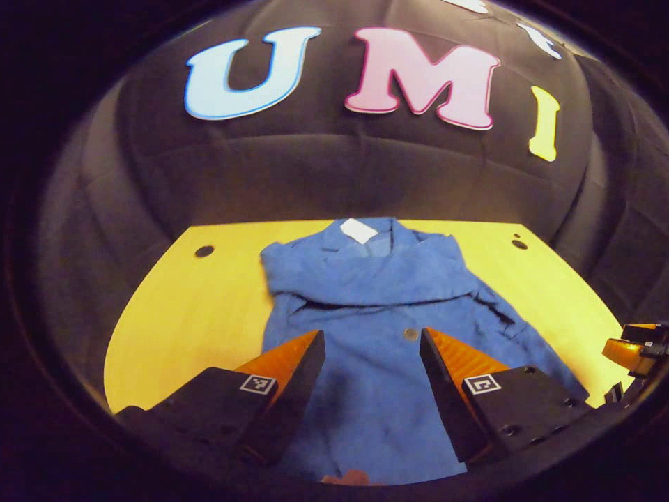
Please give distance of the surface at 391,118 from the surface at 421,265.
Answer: 14.1 in
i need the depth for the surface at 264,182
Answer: 18.9 in
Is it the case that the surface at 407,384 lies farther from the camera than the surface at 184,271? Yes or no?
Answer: No
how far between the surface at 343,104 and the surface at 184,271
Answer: 21.3 in
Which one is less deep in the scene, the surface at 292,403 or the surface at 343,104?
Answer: The surface at 292,403
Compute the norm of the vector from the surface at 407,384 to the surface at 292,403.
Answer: 8.3 in
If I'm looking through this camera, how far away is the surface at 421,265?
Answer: 15.5 in
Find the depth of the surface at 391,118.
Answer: 15.2 in
